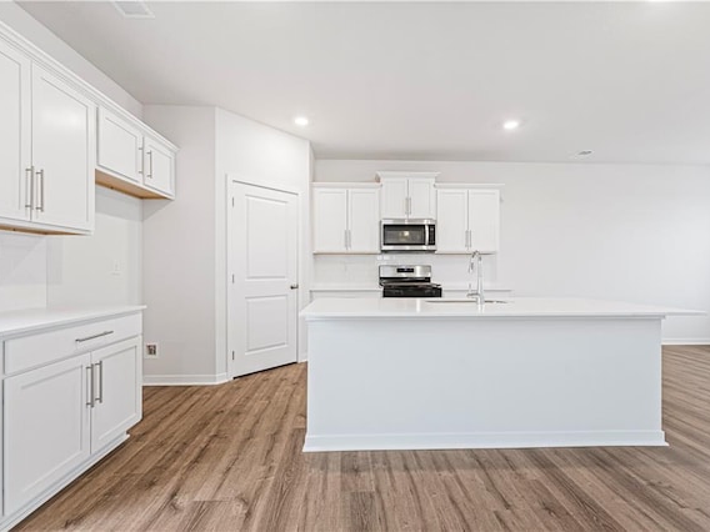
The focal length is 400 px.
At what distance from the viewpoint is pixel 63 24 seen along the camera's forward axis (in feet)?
8.48

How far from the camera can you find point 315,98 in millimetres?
3549

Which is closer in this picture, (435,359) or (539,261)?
(435,359)

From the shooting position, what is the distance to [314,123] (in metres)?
4.16

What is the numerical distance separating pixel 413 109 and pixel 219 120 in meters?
1.86

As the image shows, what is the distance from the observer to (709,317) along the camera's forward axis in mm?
5693

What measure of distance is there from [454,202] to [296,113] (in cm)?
235

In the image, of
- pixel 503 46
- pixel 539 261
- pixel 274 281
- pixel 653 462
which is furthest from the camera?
pixel 539 261

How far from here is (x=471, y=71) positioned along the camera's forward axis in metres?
3.03

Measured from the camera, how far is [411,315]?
238 centimetres

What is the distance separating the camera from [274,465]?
2268mm

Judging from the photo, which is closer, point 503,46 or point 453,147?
point 503,46

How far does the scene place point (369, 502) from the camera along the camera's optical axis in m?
1.89

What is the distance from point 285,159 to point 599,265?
15.0 feet

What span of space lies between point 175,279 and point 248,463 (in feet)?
7.01

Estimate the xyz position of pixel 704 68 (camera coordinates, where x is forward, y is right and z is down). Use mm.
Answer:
(2903, 2596, -1471)

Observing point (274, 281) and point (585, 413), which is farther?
point (274, 281)

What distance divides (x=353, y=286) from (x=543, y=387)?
301 cm

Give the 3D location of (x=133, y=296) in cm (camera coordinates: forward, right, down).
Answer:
(365, -199, 28)

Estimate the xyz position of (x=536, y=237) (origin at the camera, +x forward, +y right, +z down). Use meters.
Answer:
(5.63, 2.60, -0.40)

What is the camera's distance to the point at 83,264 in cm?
301

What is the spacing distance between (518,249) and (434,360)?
373 cm

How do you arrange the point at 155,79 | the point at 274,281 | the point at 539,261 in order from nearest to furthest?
the point at 155,79 < the point at 274,281 < the point at 539,261
